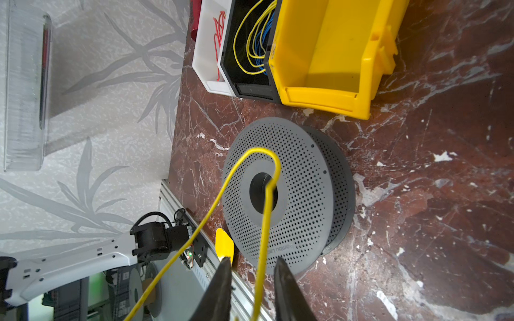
Prompt: Horizontally, relative to the grey spool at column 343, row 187, is the white bin at column 206, row 66 left or right in the picture?
Response: left

Prompt: which way does the grey spool move in the image to get to the white bin at column 206, row 66, up or down?
Response: up

Prompt: Would going 7 cm forward take the gripper's fingertips beyond the grey spool? Yes or no?
Response: no

Prompt: To be at the grey spool, must the white bin at column 206, row 66 go farther from the camera or closer to it?
Response: closer

